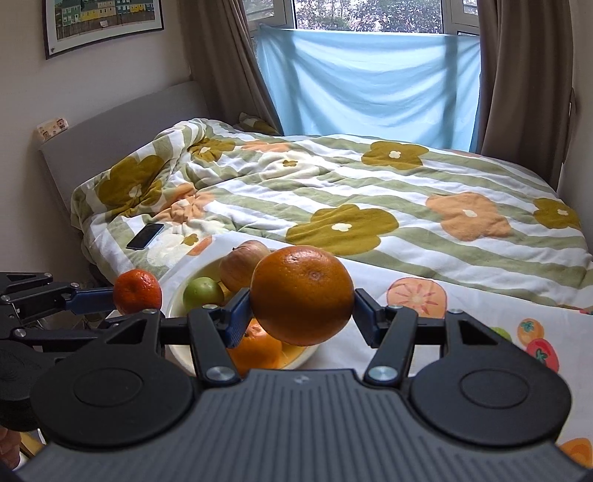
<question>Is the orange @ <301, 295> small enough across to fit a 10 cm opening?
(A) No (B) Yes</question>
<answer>(B)</answer>
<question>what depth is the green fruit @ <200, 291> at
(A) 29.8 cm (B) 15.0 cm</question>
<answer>(A)</answer>
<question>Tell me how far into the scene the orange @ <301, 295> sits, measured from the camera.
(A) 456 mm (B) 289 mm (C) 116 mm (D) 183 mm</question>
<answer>(C)</answer>
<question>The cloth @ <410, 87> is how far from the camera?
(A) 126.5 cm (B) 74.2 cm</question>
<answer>(A)</answer>
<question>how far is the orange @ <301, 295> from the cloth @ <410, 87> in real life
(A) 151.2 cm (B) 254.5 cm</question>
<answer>(A)</answer>
